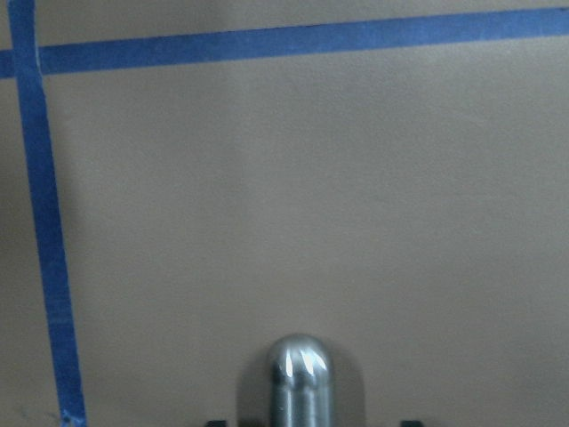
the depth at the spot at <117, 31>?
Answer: 144 millimeters
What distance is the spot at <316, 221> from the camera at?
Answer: 151 millimeters
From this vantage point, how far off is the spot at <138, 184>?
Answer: 149 millimeters
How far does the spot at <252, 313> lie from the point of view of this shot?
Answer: 153 millimeters
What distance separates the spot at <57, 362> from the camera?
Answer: 154 millimeters
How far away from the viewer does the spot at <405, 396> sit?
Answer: 157 millimeters
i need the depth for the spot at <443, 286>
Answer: 153 millimeters
